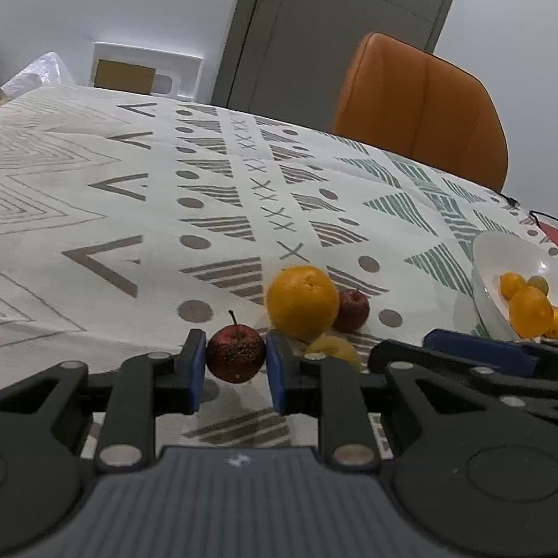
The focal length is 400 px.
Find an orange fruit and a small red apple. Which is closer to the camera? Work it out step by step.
Orange fruit: pixel (302, 301), depth ≈ 19.3 cm
Small red apple: pixel (237, 349), depth ≈ 13.2 cm
Depths: 13.2 < 19.3
Closer: small red apple
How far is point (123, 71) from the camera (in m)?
1.45
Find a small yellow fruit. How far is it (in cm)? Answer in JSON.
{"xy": [510, 282], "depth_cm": 27.6}
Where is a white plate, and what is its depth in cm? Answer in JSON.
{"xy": [498, 252], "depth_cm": 30.1}
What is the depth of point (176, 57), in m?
1.47
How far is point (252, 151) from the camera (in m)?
0.38
